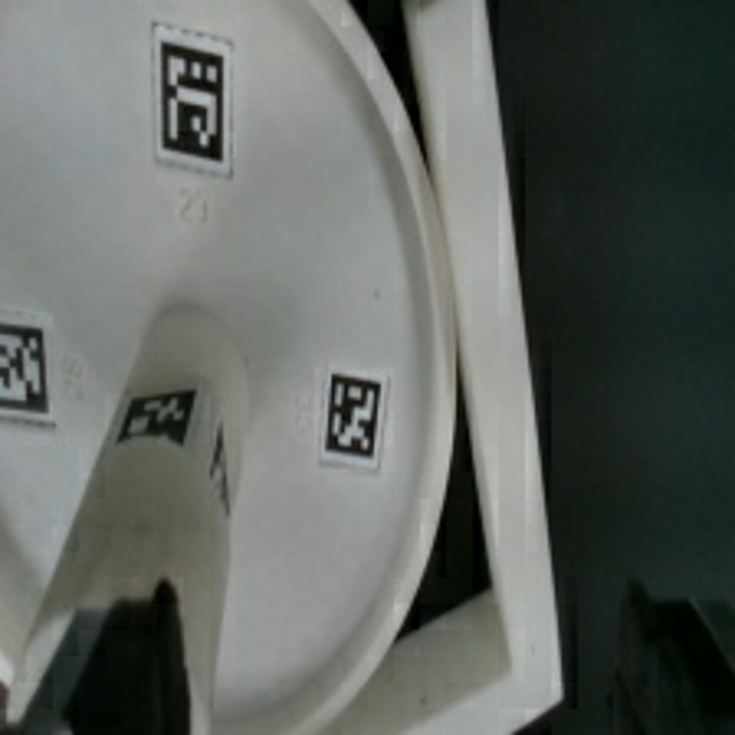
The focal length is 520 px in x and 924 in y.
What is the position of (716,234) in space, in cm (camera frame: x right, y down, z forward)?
(14.2, -2.9, 21.4)

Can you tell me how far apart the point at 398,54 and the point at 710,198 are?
13.2 centimetres

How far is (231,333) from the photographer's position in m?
0.195

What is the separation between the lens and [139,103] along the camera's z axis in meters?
0.173

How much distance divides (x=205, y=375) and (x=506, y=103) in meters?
0.121

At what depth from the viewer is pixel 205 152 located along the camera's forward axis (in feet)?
0.586

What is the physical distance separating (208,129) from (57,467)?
9.8 cm

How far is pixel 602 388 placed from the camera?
0.739ft

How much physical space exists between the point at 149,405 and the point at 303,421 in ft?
0.206

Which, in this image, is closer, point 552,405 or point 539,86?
point 539,86

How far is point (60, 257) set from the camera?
0.182 meters

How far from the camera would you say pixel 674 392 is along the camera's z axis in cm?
22.9

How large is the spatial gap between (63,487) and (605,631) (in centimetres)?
24.8

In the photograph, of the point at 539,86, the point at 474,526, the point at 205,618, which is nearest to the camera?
the point at 205,618

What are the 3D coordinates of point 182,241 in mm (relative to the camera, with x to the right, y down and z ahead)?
(-68, -24, 185)

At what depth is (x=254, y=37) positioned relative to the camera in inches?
6.73

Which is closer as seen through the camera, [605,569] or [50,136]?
[50,136]

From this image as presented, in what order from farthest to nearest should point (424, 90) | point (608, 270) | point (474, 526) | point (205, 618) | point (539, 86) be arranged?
point (474, 526) → point (608, 270) → point (539, 86) → point (424, 90) → point (205, 618)

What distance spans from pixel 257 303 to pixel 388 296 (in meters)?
0.049

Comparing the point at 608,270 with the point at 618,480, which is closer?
the point at 608,270

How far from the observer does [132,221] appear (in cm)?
18.2

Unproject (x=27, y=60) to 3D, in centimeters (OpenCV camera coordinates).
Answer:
(-11.0, -5.4, 16.6)

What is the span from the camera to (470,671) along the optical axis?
0.228 m
